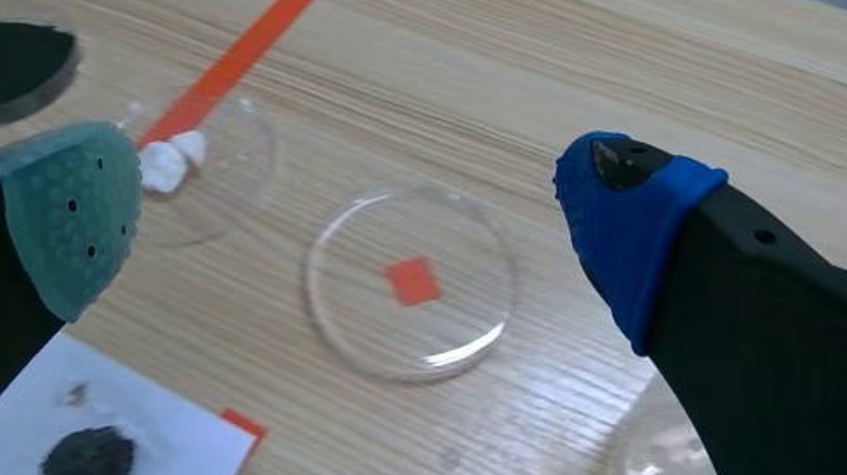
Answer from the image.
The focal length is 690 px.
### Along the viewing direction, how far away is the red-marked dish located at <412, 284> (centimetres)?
30.6

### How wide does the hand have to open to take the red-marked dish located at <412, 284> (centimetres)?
9.3

